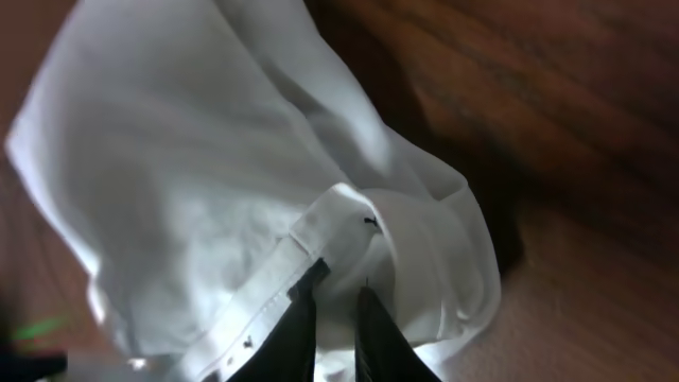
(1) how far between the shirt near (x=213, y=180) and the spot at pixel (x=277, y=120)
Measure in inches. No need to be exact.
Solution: 2 inches
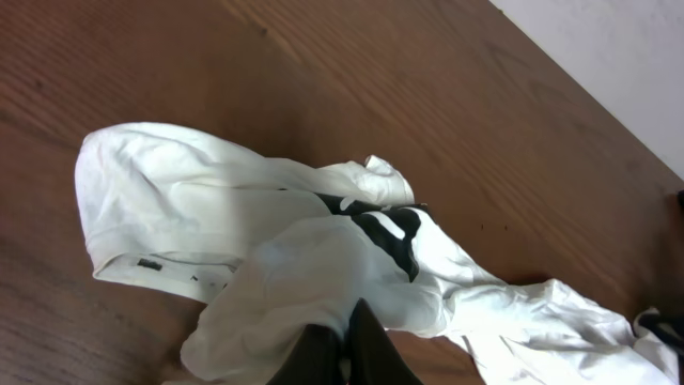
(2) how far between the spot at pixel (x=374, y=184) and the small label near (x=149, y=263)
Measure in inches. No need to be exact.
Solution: 7 inches
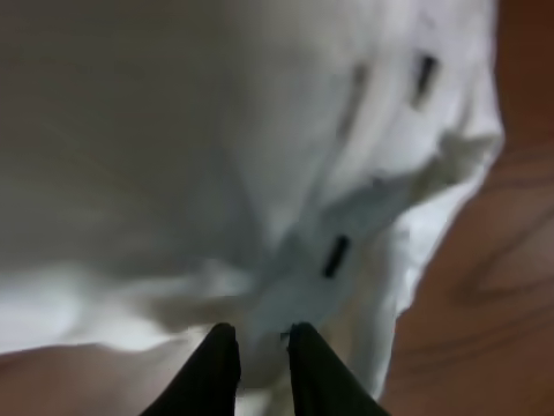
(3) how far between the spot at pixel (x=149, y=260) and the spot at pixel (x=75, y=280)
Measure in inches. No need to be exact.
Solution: 1 inch
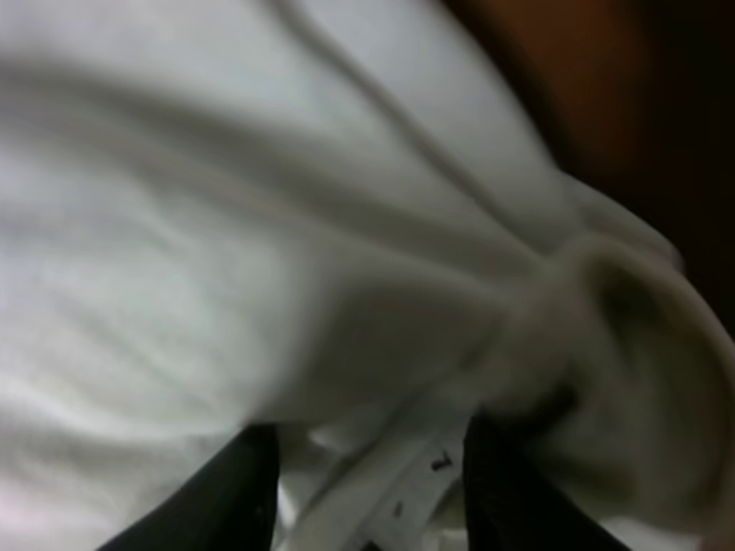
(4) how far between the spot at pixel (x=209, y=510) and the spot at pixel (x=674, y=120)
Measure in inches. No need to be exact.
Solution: 4 inches
